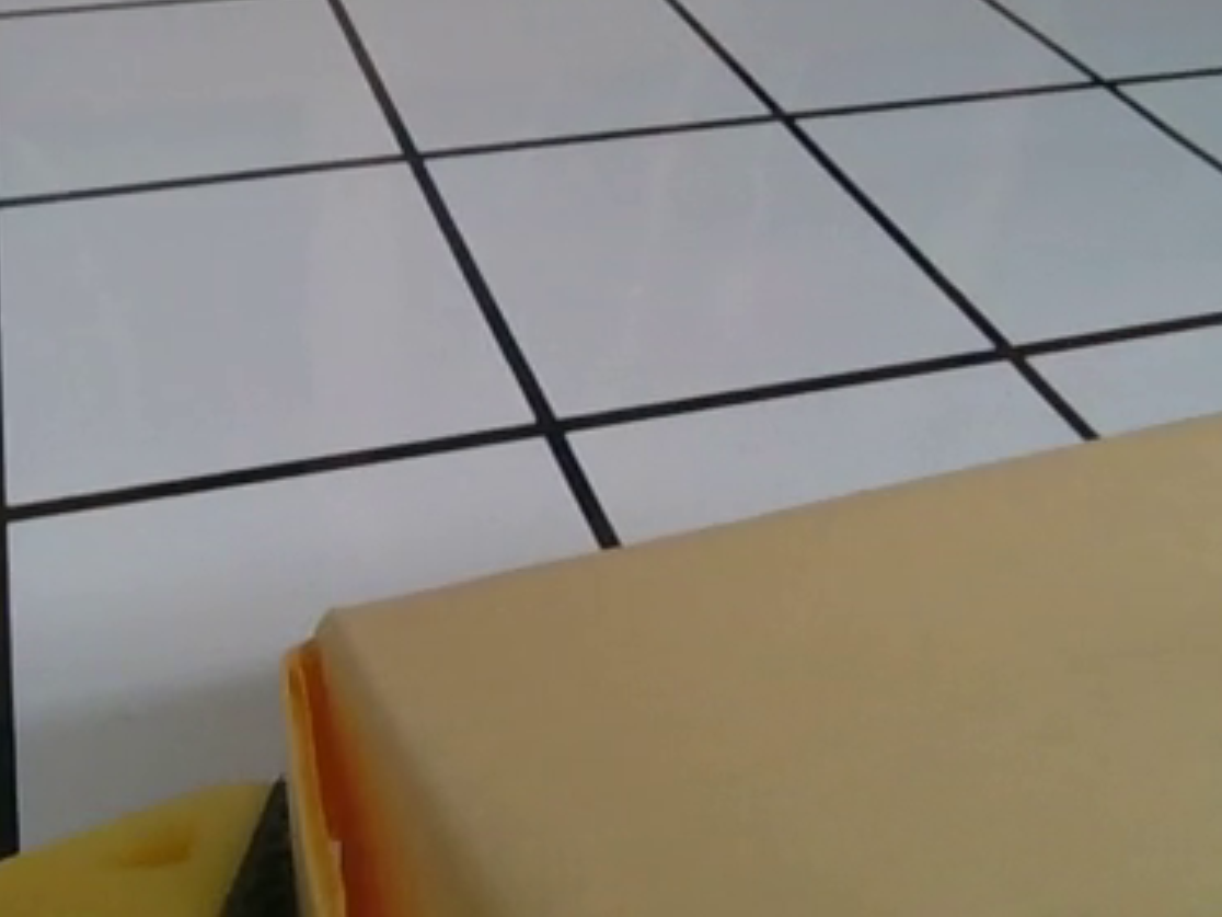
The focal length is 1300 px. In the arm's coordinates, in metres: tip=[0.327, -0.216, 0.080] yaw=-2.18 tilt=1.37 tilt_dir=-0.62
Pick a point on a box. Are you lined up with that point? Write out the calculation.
Box: at (865, 728)
Where the gripper would land if lowered straight down: (450, 845)
Gap right in the picture ≈ 0.023 m
Gap up in the picture ≈ -0.005 m (measured in the arm's xy plane; from this camera angle, the point appears above the landing spot)
Picture right, in the arm's axes = (cos(yaw), sin(yaw)) = (cos(-2.18), sin(-2.18)) = (-0.572, -0.820)
Picture up, in the arm's axes = (-sin(yaw), cos(yaw)) = (0.820, -0.572)
Move = gap right * picture right + gap up * picture up = 0.023 * (-0.572, -0.820) + (-0.005) * (0.820, -0.572) = (-0.017, -0.016) m
Target = tip + move = (0.327, -0.216) + (-0.017, -0.016) = (0.310, -0.232) m
Length of the move = sqrt((-0.017)^2 + (-0.016)^2) = 0.023 m
Lined up (within 0.02 m)? 0.023 >= 0.02, so no
